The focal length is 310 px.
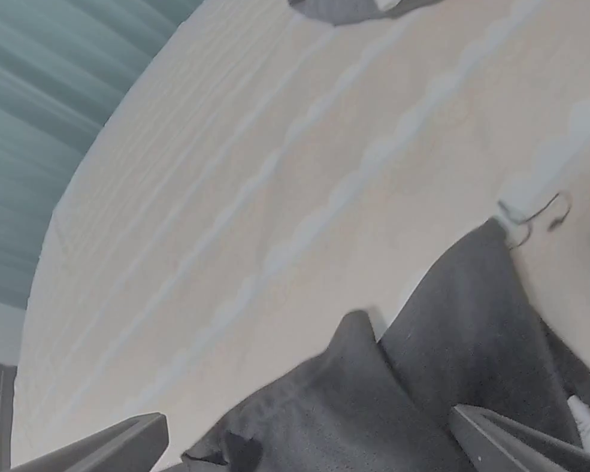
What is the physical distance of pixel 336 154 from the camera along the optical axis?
0.191 metres

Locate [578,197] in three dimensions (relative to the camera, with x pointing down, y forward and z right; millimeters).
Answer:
(-18, 98, 114)

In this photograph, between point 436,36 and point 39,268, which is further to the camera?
point 39,268

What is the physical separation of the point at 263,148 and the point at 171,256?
0.130 metres

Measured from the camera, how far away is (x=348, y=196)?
17.2 centimetres

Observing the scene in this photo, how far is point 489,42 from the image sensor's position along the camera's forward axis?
0.150 metres

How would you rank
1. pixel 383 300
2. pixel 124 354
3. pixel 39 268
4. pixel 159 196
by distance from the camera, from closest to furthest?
pixel 383 300
pixel 124 354
pixel 159 196
pixel 39 268

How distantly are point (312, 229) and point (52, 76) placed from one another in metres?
1.541

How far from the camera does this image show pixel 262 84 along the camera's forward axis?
295 millimetres

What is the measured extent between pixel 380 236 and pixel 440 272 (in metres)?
0.045

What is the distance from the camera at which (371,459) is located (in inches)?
3.79

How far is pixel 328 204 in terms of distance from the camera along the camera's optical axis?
0.179 metres

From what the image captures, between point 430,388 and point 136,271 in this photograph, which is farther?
point 136,271

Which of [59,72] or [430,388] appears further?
[59,72]

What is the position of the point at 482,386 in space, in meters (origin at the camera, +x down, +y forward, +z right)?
(0.049, 0.087, 0.063)

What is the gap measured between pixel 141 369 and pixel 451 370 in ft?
0.829

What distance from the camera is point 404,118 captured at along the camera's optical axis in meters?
0.168

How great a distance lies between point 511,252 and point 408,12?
0.667ft

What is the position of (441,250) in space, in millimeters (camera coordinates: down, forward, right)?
(6, 128, 64)

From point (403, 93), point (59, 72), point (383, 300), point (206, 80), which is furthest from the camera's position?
point (59, 72)

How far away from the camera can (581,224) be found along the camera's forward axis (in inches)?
3.72

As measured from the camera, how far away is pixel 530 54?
0.430 feet

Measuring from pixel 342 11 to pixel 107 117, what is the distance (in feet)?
4.732
